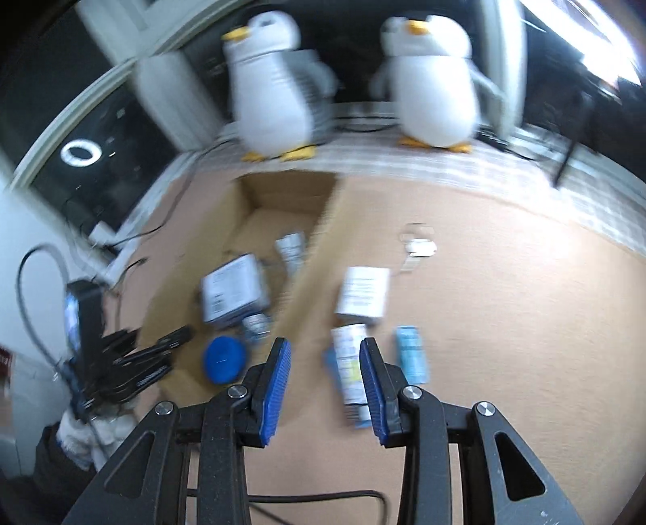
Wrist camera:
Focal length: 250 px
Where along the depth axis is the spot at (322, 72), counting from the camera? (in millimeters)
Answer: 282
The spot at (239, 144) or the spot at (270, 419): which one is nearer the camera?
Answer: spot at (270, 419)
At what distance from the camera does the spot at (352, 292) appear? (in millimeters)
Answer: 219
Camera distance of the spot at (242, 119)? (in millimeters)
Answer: 359
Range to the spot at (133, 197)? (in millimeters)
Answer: 493
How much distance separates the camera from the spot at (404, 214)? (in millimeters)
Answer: 268
